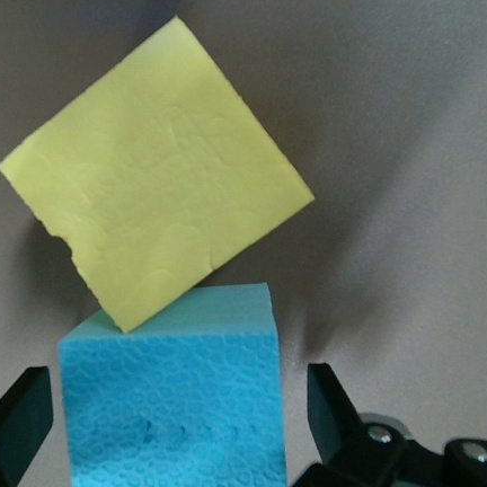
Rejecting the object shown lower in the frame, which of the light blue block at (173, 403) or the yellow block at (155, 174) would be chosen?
the yellow block
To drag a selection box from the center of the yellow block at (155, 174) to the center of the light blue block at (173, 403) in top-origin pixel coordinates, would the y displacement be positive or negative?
positive
